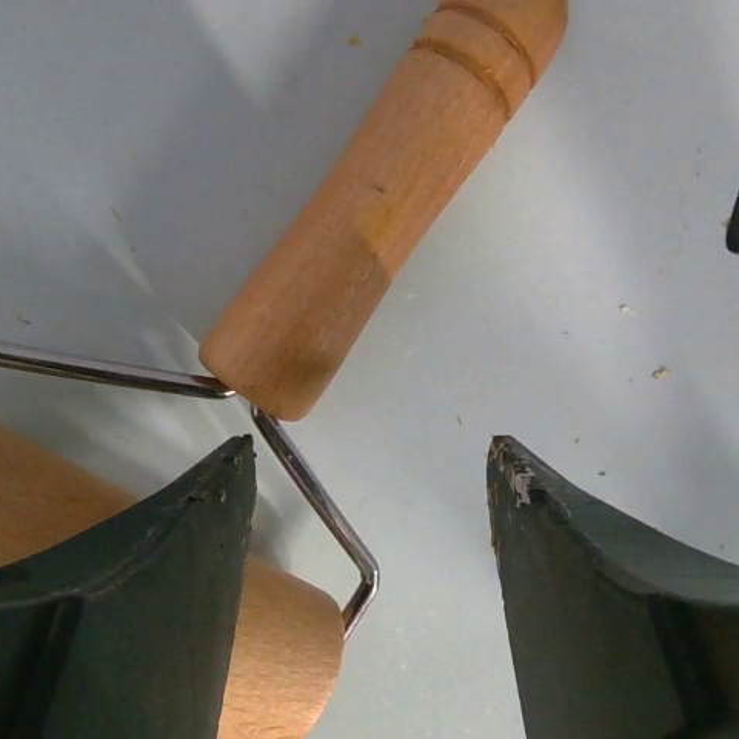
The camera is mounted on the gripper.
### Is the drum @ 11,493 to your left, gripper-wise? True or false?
true

